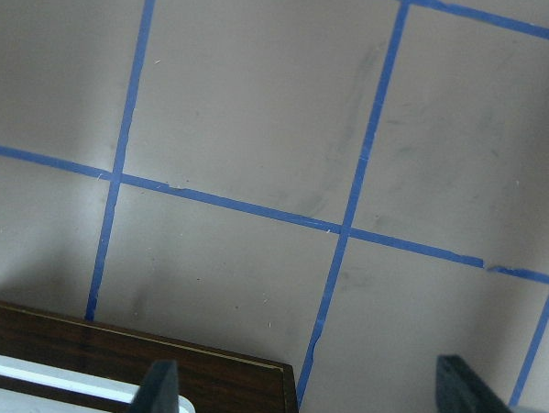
The distance between the lens and point column 271, row 328 is 46 cm.
Seen from the camera, point column 455, row 243 lies at a depth of 45 cm.
Relative to the camera, point column 169, row 12 sits at a depth of 41 cm.
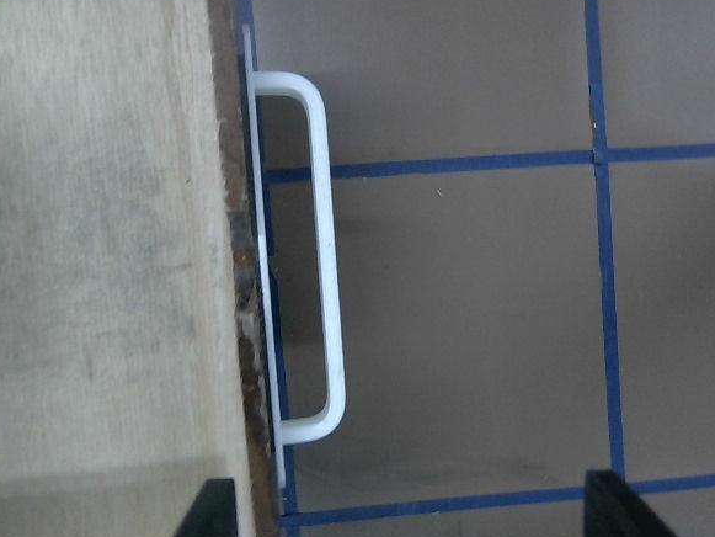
The distance between the lens and point column 679, row 320 is 41 cm.
Seen from the camera, point column 76, row 460 lies at a depth of 28 cm.
Relative to the camera, point column 199, row 403 sits at a depth of 29 cm.
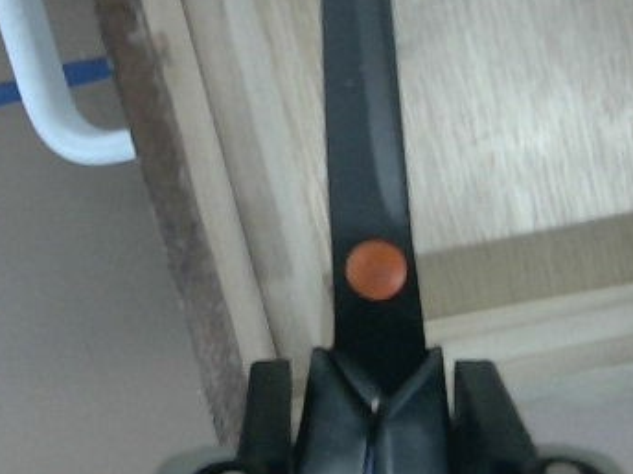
The distance between the lens and point column 94, row 383 is 38 cm.
Seen from the camera, point column 70, row 465 lies at a depth of 39 cm.
Relative to the camera, point column 345, row 296 sits at a depth of 15 cm.
